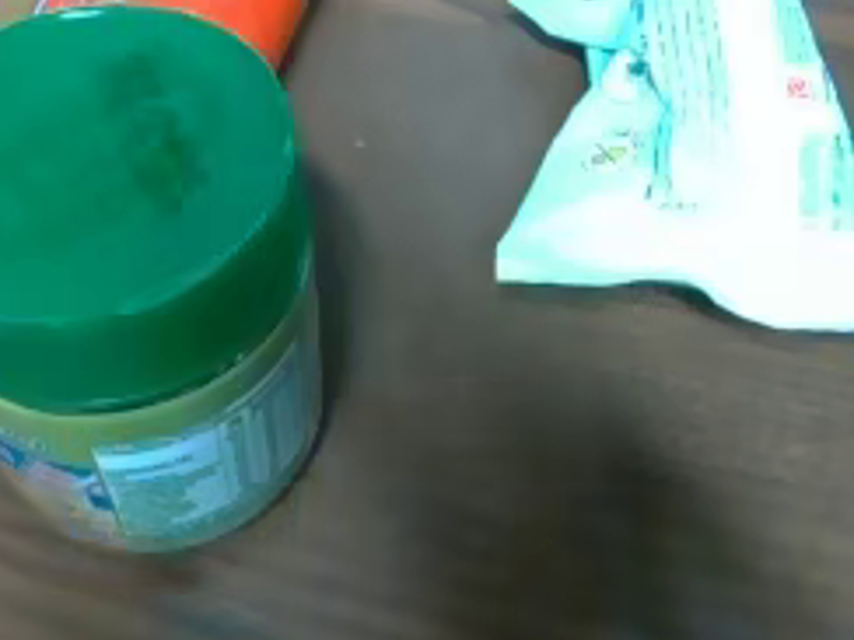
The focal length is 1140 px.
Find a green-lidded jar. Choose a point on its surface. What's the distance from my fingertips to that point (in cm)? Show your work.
Where the fingertips would meet: at (289, 620), depth ~ 9.5 cm
Green-lidded jar: at (89, 166), depth ~ 17.1 cm
Ahead = object depth - fingertip depth = 17.1 - 9.5 = 7.6 cm
Right of the fingertips ~ -3.1 cm
Down from the fingertips ~ -4.2 cm
Total distance = sqrt(ahead**2 + right**2 + down**2) = sqrt(7.6**2 + (-3.1)**2 + (-4.2)**2) = 9.2 cm
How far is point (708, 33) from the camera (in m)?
0.234
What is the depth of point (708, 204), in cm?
22.2
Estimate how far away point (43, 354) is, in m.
0.159
